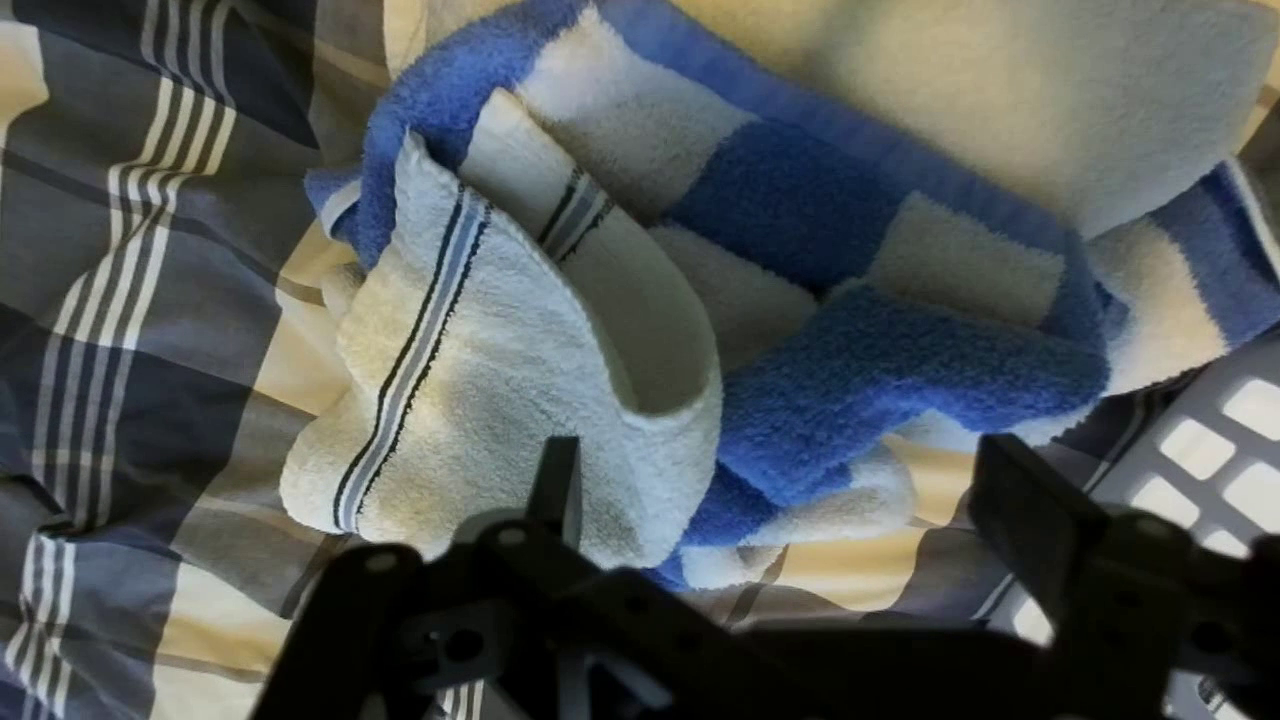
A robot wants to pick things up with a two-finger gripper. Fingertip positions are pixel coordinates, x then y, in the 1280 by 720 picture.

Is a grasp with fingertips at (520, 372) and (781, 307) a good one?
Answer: Yes

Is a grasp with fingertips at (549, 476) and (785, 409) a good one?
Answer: Yes

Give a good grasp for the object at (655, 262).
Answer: [[549, 430], [783, 366]]

